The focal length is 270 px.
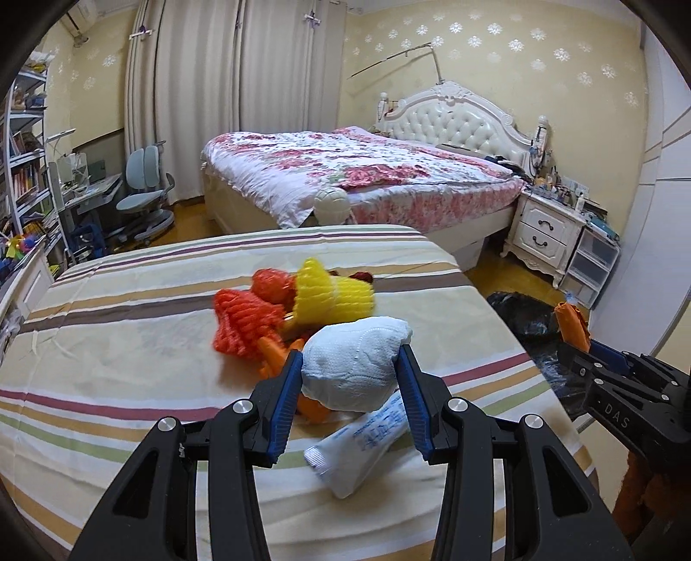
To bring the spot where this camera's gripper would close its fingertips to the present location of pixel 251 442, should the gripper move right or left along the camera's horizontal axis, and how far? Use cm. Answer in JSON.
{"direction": "left", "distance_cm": 2.8}

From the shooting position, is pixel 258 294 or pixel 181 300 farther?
pixel 181 300

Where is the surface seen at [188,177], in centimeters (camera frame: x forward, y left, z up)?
(217.7, 164.4, 116.3)

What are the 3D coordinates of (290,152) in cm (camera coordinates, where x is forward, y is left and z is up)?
(112.7, 28.1, 65.9)

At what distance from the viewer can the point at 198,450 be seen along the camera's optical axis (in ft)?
0.197

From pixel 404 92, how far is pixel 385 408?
3.141m

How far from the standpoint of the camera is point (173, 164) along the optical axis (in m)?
1.990

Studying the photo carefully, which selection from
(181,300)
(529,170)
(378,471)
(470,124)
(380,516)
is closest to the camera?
(380,516)

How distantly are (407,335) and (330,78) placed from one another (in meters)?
3.492

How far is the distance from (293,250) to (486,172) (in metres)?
1.459

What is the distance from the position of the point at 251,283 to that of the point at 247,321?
0.427 ft

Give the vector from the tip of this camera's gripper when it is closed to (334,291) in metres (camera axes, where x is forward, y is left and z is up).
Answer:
(0.077, 0.012, 0.034)

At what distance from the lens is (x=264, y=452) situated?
0.062 metres

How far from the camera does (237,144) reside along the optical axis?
1.449 meters

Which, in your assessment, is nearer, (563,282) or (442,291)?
(442,291)

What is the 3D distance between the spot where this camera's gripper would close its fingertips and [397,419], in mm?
60

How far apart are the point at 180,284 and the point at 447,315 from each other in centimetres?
33.3

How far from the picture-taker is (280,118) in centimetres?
242.4

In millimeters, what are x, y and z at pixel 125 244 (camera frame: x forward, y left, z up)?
(1639, 1914, 397)

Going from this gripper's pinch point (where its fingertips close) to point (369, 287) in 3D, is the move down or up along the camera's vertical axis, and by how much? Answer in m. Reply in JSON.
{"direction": "up", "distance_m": 0.038}

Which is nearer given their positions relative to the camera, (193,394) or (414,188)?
(193,394)

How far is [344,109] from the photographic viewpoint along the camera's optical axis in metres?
2.829

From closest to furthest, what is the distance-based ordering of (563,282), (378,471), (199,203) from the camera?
(378,471), (563,282), (199,203)

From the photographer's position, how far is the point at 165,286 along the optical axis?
0.291 meters

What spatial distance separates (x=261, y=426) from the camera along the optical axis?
7.1cm

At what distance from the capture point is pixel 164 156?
6.157 ft

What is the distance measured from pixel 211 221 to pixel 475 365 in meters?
2.314
